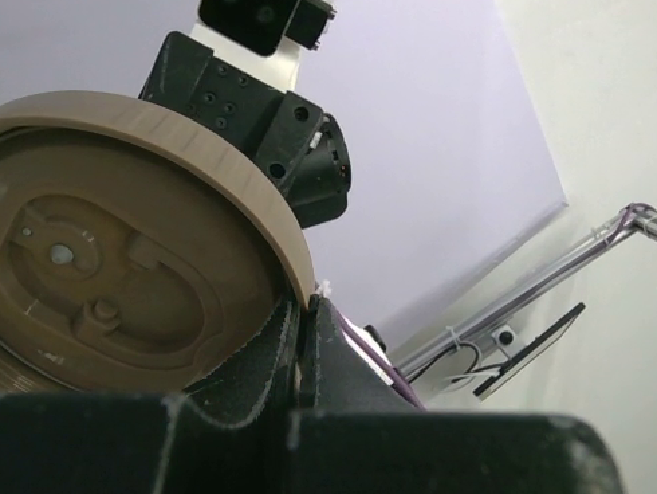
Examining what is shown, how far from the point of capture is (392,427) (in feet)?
0.108

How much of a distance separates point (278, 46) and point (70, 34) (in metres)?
0.480

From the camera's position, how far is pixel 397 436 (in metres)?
0.033

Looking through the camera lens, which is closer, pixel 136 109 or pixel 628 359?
pixel 136 109

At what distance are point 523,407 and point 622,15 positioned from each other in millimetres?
805

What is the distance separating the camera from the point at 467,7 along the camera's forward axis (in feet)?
2.422

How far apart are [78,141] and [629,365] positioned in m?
1.352

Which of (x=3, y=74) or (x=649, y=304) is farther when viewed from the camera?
(x=649, y=304)

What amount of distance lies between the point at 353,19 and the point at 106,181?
63.7 cm

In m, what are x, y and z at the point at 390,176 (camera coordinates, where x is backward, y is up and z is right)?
(-0.804, 0.108, 0.095)

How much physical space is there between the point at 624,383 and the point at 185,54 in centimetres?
131.8

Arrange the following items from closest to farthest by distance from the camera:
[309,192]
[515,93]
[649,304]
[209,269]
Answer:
[209,269] → [309,192] → [515,93] → [649,304]

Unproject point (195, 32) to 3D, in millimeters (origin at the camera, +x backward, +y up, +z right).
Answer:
(-255, 104, -65)

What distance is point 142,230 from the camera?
13.7cm

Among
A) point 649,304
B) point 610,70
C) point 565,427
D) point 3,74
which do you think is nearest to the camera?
point 565,427

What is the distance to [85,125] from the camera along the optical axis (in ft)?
0.369

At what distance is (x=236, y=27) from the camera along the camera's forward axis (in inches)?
9.92

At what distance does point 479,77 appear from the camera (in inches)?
30.76

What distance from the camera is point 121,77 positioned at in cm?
64.9

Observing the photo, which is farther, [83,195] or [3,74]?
[3,74]

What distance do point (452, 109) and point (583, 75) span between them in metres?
0.265

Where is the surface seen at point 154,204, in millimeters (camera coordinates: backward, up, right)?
(-134, 11, -44)

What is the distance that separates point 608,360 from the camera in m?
1.178
